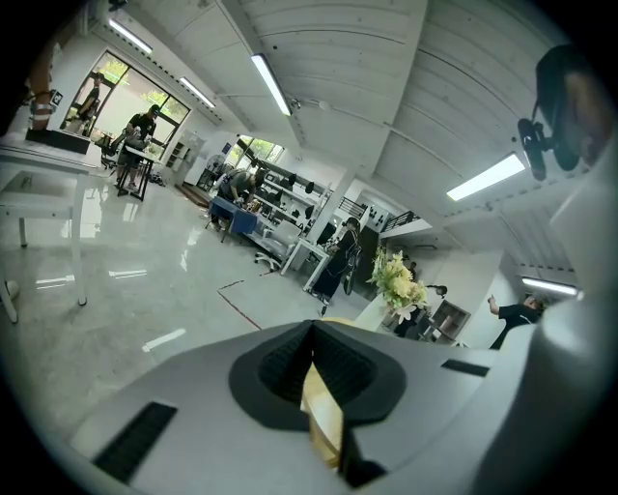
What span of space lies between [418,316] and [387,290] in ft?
11.42

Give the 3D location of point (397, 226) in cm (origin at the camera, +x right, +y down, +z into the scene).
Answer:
(314.2, -76.4, 465.5)

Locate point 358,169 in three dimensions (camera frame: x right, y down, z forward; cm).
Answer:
(113.7, -178.7, 297.1)

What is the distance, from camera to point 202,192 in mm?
4205

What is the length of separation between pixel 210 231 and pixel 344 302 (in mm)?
3078

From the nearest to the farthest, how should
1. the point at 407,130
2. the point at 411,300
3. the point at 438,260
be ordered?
the point at 411,300 < the point at 407,130 < the point at 438,260

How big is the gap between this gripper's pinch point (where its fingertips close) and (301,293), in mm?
2301

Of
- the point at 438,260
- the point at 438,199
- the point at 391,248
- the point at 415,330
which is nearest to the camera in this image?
the point at 438,199

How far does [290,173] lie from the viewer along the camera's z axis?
288.2 centimetres

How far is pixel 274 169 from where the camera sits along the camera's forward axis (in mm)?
3088

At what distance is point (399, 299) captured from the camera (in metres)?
0.37

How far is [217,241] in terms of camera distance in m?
2.23

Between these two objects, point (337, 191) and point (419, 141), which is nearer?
point (419, 141)

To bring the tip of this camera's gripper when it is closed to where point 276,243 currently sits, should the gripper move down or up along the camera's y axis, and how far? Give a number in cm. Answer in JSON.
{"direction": "up", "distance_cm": 14.5}

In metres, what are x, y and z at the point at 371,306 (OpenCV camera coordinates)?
(0.197, 0.185, 0.419)

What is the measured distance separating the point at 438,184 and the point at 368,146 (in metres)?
1.42

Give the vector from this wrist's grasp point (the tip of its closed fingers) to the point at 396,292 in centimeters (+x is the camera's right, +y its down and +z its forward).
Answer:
(24.0, 7.2, 25.6)

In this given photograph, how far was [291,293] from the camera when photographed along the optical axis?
2.10 m

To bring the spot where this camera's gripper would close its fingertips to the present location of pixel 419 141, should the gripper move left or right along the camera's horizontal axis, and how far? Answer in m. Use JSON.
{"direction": "right", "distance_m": 1.531}

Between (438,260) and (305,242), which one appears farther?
(438,260)

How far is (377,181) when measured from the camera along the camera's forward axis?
2901mm

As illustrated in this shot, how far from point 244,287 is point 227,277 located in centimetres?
23.2

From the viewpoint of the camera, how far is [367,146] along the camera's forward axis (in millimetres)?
2233

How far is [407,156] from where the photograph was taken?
6.081 feet

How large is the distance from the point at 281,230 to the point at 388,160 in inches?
95.01

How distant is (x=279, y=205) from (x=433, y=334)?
4253mm

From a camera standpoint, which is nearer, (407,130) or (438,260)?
(407,130)
